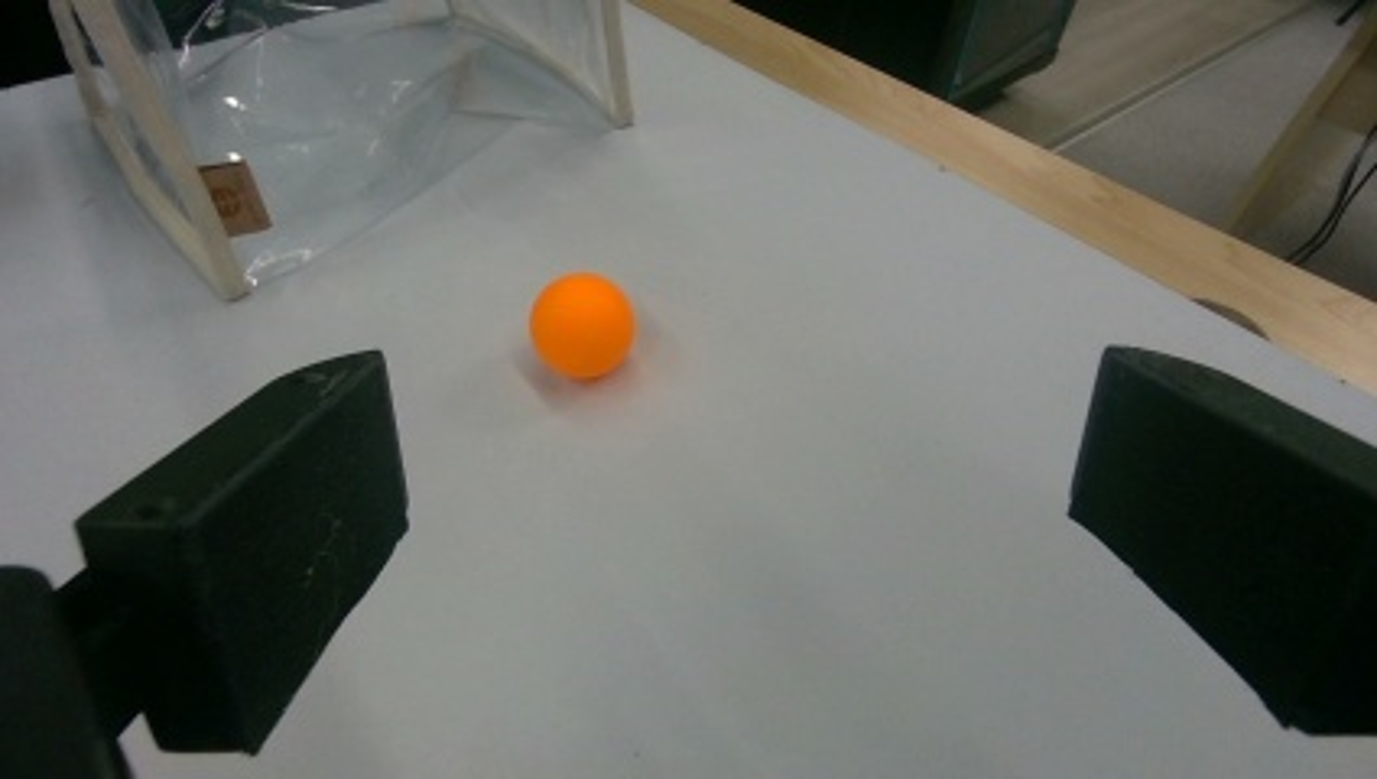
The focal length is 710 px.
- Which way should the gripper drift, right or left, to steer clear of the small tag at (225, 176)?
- Right.
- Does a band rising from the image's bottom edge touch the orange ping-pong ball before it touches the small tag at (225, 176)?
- Yes.
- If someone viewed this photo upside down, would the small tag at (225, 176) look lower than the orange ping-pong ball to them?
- Yes.
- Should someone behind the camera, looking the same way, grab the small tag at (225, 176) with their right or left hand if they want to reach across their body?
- Right.
